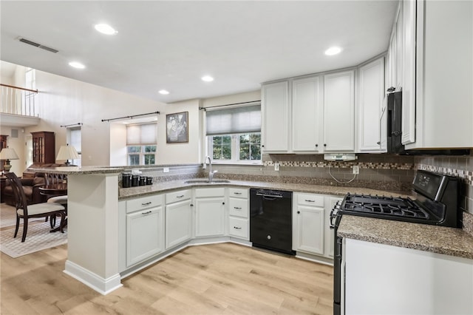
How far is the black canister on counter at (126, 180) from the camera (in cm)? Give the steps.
Endpoints: (126, 173), (126, 187)
True span ≈ 18.8 cm
Span in pixels = 187 - 173 = 14 px
Focal length ≈ 230 px
Distance from the camera = focal length · true span / span in pixels = 230 · 18.8 / 14 = 308.9 cm
